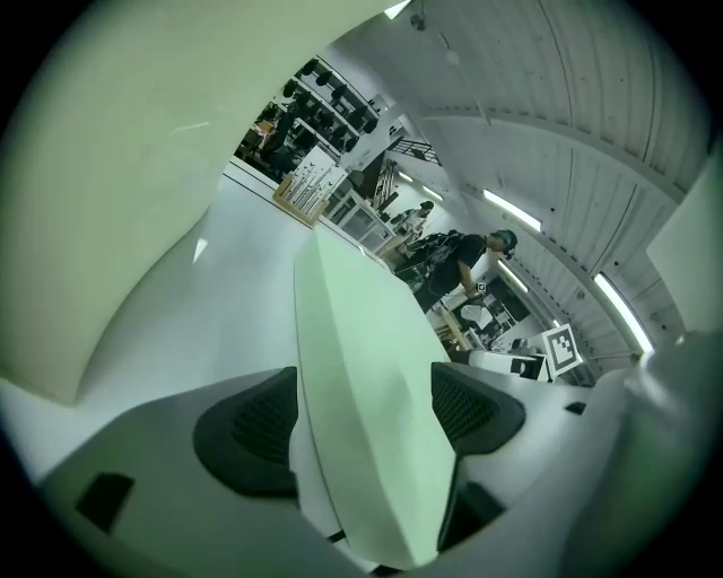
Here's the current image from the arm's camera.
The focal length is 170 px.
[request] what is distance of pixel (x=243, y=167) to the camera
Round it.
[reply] 28 cm
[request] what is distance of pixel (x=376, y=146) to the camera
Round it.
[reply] 409 cm
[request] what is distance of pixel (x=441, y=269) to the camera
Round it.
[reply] 146 cm
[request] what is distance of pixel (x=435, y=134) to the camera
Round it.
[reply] 264 cm
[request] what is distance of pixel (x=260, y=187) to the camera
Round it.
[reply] 28 cm
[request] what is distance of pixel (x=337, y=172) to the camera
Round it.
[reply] 32 cm
